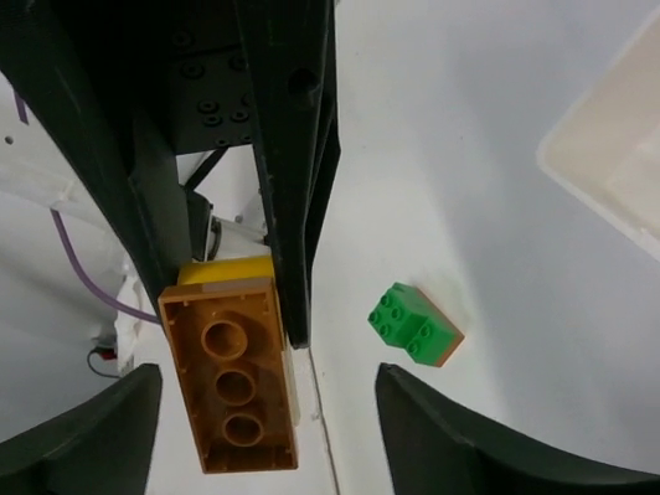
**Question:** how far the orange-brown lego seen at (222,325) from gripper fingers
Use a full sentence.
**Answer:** The distance separating the orange-brown lego seen at (222,325) from the fingertips is 22 mm.

